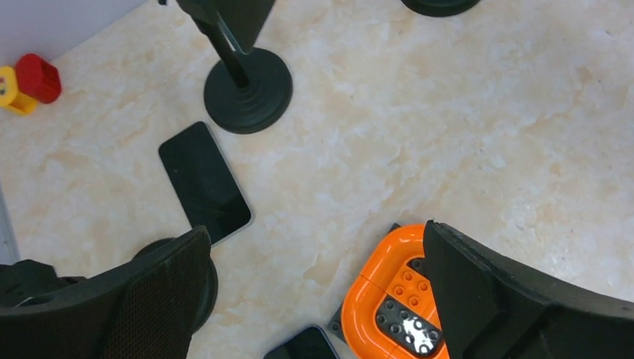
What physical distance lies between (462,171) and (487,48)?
15.0cm

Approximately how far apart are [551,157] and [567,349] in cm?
36.7

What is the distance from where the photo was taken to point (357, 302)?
34.4 cm

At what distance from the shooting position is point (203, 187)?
1.399 ft

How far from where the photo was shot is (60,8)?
0.486 m

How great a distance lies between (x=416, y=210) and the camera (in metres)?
0.383

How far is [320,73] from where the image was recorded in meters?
0.448

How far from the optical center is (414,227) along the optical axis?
0.351 meters

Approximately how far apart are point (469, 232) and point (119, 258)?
396 millimetres

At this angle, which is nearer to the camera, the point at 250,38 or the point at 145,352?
the point at 145,352

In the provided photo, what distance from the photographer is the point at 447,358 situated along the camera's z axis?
0.318 m

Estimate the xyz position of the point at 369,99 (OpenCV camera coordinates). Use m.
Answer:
(0.062, -0.093, 0.427)

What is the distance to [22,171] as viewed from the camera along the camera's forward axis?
49.3 centimetres

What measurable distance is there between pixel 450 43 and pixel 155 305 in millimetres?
431

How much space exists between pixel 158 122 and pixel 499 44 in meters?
0.424

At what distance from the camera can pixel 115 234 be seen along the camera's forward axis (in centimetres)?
44.1

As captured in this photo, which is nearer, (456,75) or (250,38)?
(250,38)

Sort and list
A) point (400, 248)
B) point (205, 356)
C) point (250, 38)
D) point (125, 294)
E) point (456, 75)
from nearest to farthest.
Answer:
point (125, 294), point (250, 38), point (400, 248), point (205, 356), point (456, 75)

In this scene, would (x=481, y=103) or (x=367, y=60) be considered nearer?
(x=481, y=103)

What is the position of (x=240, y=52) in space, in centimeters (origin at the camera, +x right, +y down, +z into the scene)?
(-6.2, -10.4, 30.0)

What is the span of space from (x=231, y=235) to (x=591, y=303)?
376 mm

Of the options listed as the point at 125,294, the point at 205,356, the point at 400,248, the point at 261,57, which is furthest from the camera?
the point at 261,57

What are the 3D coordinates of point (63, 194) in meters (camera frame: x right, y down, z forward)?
(-0.327, 0.020, 0.471)
